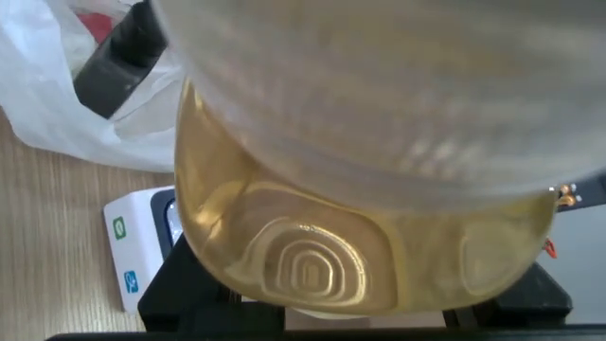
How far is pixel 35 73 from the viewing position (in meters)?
0.210

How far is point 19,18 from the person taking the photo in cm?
20.4

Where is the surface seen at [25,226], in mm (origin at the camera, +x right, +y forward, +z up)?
(-210, 233, -43)

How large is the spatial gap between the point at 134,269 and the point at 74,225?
0.214 ft

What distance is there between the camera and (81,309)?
0.801 feet

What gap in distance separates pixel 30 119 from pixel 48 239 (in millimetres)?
93

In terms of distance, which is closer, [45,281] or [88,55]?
[45,281]

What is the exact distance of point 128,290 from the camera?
10.04 inches

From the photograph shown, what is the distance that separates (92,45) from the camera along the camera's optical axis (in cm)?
30.1

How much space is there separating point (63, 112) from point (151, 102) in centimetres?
12.5

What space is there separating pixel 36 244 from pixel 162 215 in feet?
0.299

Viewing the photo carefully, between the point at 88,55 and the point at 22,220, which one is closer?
the point at 22,220

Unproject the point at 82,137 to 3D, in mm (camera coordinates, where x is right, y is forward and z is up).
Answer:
(-165, 230, 25)

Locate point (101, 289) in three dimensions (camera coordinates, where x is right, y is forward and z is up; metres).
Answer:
(-0.169, 0.258, -0.100)

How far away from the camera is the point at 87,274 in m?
0.254

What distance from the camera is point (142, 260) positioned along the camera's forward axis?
24.6 cm

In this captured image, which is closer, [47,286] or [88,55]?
[47,286]

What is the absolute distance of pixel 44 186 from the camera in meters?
0.250

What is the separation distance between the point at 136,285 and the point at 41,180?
11.6cm

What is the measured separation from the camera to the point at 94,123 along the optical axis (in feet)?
0.729

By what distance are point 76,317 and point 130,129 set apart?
0.561ft
